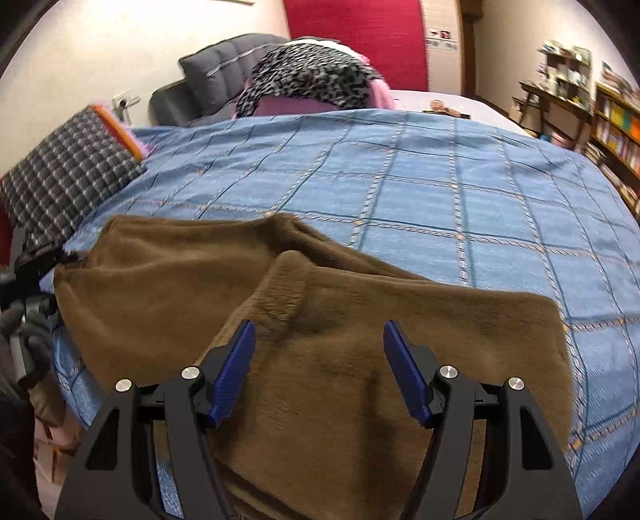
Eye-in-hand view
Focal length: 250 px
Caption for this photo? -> Robot gripper over brown fabric on a bed
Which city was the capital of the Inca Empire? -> The capital of the Inca Empire was Cusco.
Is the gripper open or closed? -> Open
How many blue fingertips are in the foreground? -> Two
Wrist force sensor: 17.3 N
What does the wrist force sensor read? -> 17.3 N
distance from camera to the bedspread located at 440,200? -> Roughly 0.316 meters from the viewpoint.
